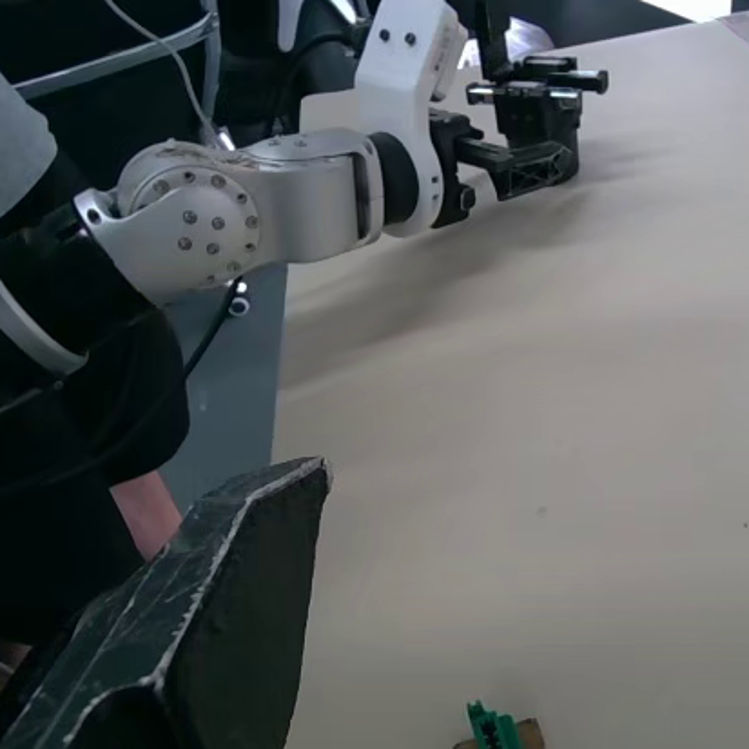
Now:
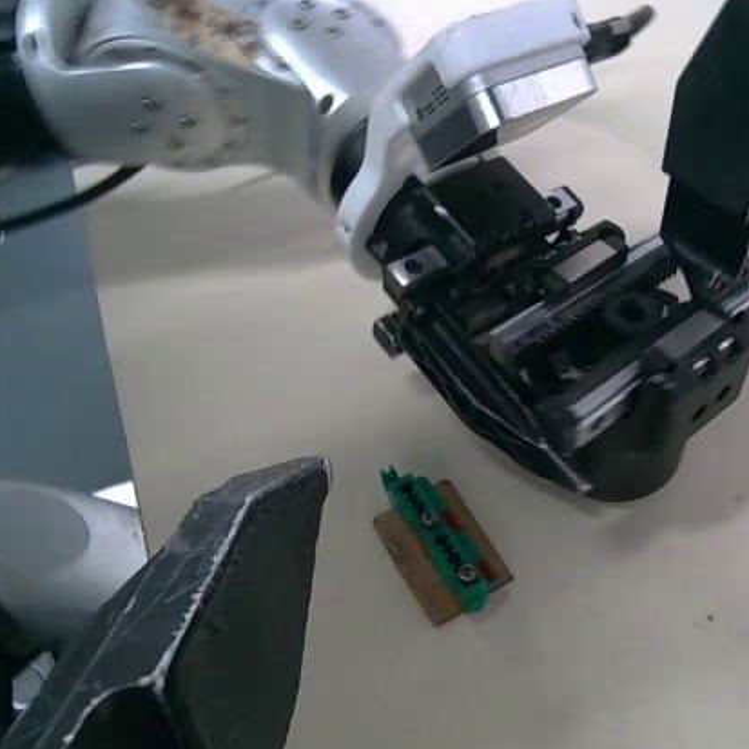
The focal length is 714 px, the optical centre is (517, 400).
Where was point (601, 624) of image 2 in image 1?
out of view
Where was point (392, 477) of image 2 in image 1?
[478, 712]
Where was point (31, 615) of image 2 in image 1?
hidden
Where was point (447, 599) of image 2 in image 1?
out of view
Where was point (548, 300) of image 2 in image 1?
moved
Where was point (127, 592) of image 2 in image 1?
on the gripper
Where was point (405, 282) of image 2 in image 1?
moved
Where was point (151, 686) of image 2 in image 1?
on the gripper
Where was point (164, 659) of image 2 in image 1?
on the gripper
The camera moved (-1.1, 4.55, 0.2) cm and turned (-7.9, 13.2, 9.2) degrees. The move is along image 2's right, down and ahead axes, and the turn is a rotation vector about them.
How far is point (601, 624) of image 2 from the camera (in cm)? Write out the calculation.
Same point in image 1: out of view, so can't triangulate
Depth by eye: about 19.3 cm
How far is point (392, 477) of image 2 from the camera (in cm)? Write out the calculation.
Same point in image 1: (478, 712)
Lens distortion: small
Without the rotation = (478, 712) rotated by (7.9, -13.2, -9.2) degrees = (357, 624)
Shift in y = 624 - 477 = 147 px
Pixels from centre = 624 - 400 = 224 px
Depth = (focal length * move down - pixels from centre * move ahead) / shift = (714 * 4.55 - 224 * 0.2) / 147 = (3248.7 - 44.8) / 147 = 3203.9 / 147 = 21.8 cm
